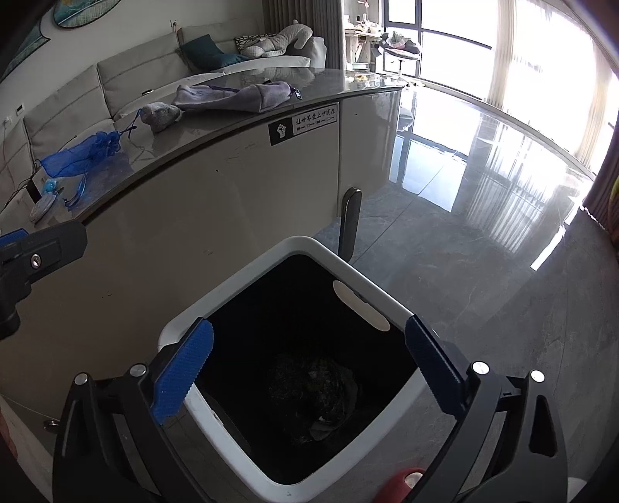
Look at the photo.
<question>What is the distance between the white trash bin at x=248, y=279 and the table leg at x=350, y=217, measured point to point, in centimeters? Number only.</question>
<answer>30.1</answer>
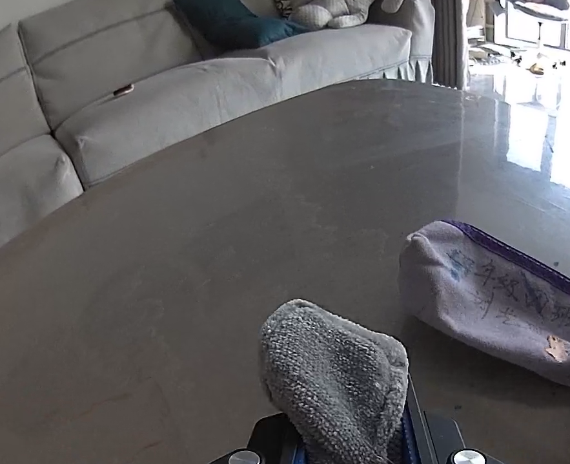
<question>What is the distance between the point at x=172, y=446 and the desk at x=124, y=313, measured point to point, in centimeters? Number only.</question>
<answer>13.6</answer>
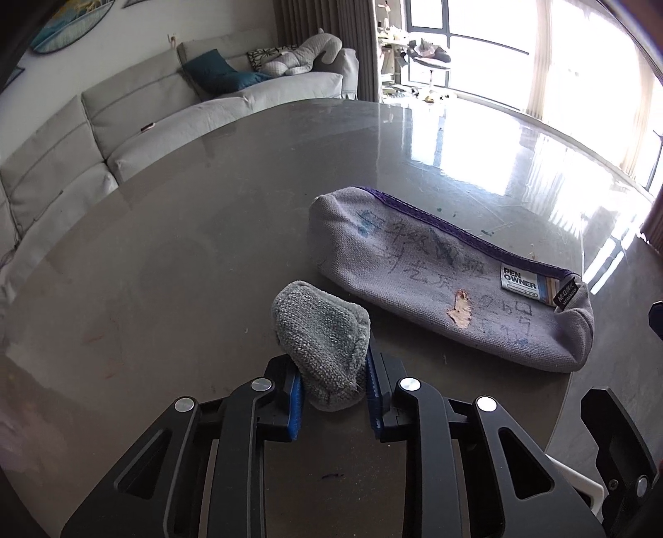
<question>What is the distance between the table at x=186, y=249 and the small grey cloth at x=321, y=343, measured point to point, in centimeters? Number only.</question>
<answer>17.2</answer>
